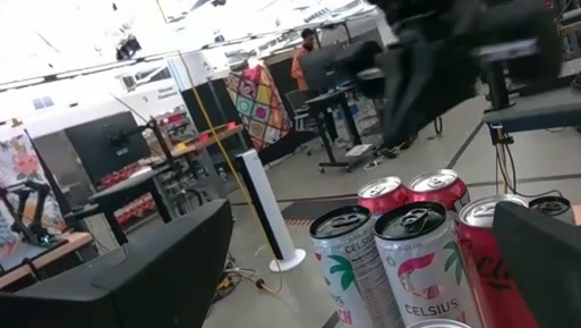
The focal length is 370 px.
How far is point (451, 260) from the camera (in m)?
0.237
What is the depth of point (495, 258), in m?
0.280
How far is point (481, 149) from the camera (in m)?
3.641
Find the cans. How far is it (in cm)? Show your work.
Position in the image: (429, 262)
Edge pixels: (390, 283), (461, 265)
Span in pixels = sqrt((461 - 390)^2 + (283 - 265)^2) = 73 px
Real span: about 5.0 cm
Distance = focal length * real span / span in pixels = 370 * 5.0 / 73 = 25.3 cm
